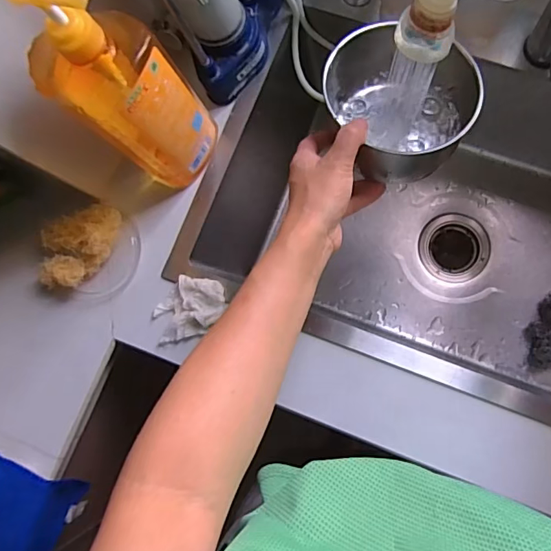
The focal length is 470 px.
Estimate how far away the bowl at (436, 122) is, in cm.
45.0
